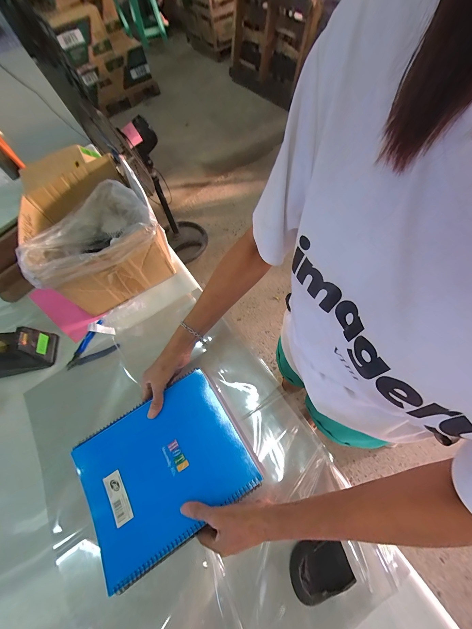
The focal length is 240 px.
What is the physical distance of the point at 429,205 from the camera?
6.19 inches

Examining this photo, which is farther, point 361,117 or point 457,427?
point 457,427

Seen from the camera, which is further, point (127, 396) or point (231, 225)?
point (231, 225)

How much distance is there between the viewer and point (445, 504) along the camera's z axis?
24.7 centimetres

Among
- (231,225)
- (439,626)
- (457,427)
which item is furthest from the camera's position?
(231,225)

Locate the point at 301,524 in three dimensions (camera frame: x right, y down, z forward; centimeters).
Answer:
(7.7, 24.9, 28.9)

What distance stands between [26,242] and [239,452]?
0.576m

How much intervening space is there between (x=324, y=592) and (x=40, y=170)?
1.194 meters

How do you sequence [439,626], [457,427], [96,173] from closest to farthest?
[457,427], [439,626], [96,173]

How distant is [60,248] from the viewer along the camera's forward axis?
1.723 ft

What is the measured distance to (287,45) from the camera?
5.761 feet

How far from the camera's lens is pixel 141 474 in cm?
38.8

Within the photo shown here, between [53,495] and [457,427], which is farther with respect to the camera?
[53,495]

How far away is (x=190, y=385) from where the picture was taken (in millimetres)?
435

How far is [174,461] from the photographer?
1.277 feet

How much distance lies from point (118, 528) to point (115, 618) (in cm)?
12.6

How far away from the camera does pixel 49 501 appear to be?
0.446 metres

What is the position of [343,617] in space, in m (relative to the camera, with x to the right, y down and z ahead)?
(0.147, 0.416, 0.334)

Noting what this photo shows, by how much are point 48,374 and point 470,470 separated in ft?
2.278

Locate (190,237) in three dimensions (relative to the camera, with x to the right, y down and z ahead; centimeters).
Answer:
(-30.6, -51.9, 163.9)

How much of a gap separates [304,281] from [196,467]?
33.1cm

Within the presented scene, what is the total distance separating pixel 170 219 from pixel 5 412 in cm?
130.0

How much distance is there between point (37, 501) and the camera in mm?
444
